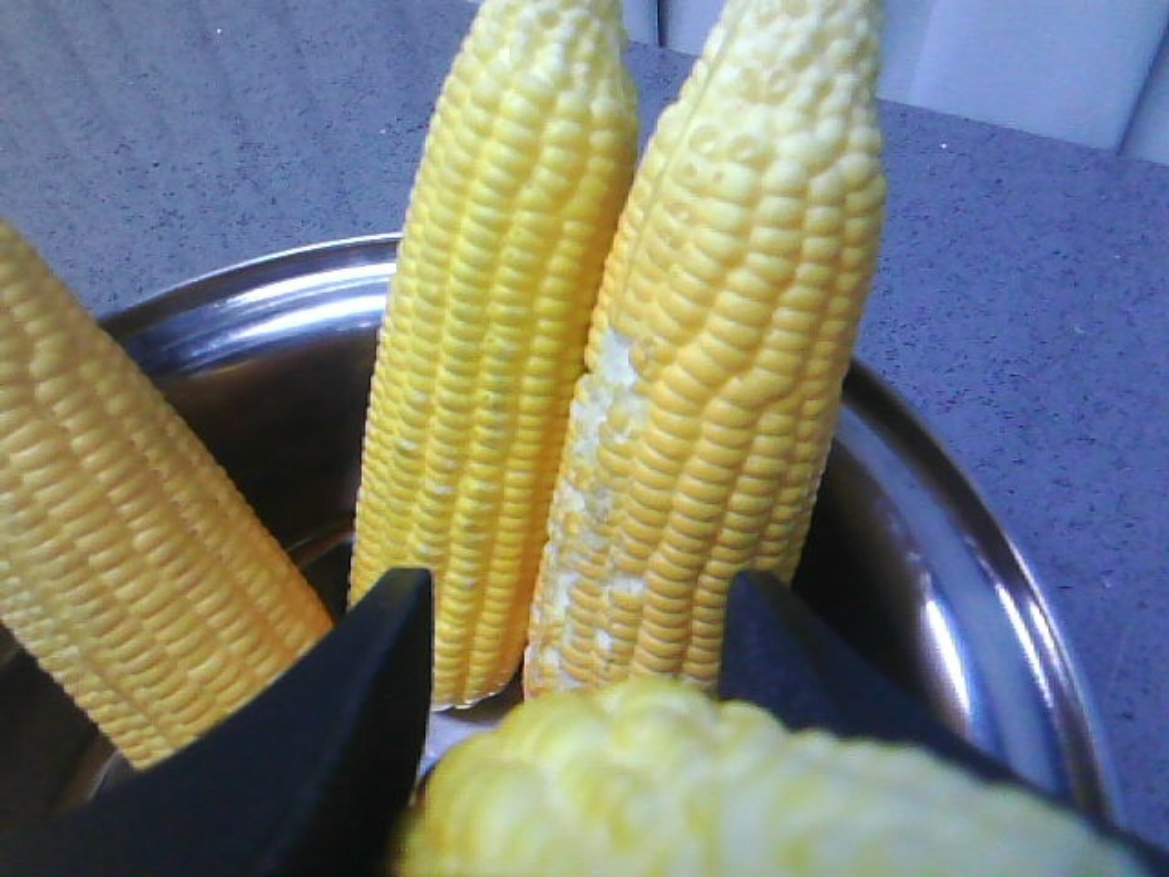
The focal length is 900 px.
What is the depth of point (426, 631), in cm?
10.7
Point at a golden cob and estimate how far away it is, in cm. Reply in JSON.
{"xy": [740, 264], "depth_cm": 13.9}
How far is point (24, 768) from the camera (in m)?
0.21
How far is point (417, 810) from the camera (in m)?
0.09
